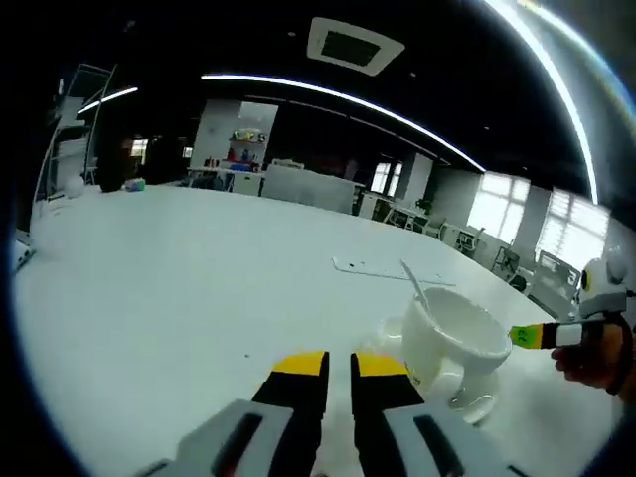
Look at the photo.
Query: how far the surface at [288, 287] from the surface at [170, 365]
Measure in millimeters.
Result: 172 mm.
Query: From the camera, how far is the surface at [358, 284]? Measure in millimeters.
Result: 315 mm.
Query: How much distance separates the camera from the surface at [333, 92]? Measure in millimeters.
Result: 2799 mm.
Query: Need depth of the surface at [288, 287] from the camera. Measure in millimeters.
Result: 260 mm.
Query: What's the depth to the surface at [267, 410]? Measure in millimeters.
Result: 58 mm.
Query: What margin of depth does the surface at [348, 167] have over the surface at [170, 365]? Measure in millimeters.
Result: 5094 mm.
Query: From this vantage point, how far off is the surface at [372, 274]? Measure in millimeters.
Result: 367 mm.
